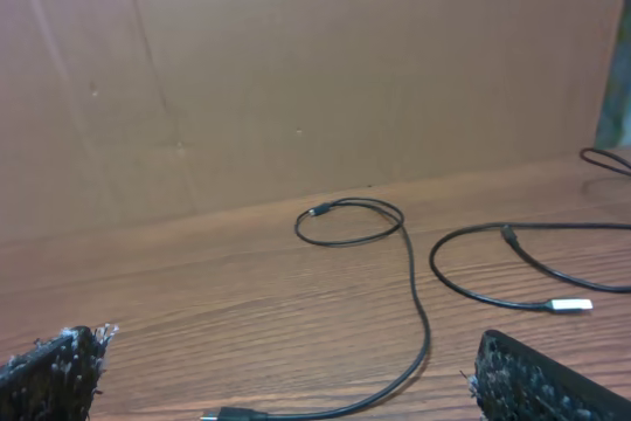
Question: The gripper must shift which way to line up with the small plug at (562, 304), left or right?
Answer: right

Question: How far is it, along the gripper's heading, from the fingertips to the small plug at (562, 304)?
Answer: 18.8 centimetres

